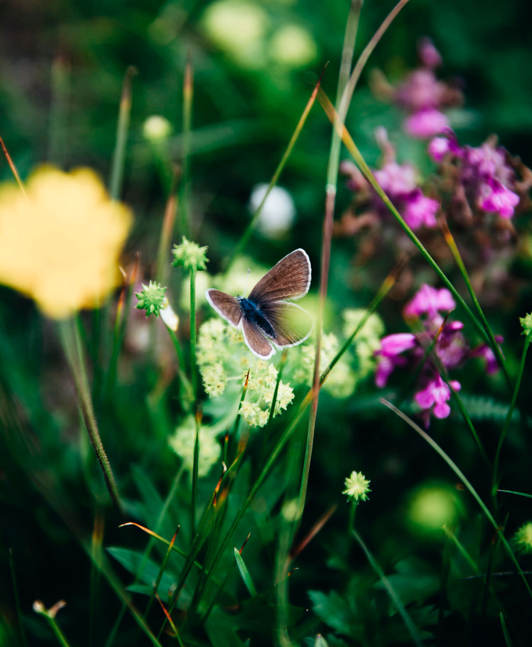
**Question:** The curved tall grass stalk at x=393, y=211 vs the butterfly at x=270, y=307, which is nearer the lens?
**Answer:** The curved tall grass stalk

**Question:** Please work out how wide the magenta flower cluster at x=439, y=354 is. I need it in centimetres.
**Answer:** Approximately 2.9 centimetres

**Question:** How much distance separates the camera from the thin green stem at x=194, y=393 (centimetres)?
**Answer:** Approximately 13.2 centimetres

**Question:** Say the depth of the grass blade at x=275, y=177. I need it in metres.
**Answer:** Approximately 0.131 metres

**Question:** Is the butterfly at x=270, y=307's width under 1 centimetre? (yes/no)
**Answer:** No

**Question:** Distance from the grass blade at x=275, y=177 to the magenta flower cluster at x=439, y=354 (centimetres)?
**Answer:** Approximately 6.0 centimetres

